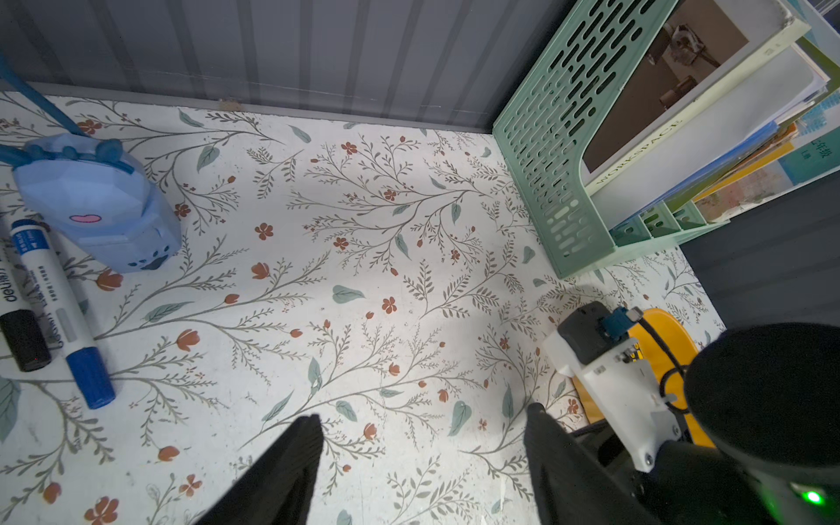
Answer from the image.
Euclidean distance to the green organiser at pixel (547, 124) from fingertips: 15.7in
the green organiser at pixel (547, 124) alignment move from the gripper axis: right: 6.6in, then up: 2.5in
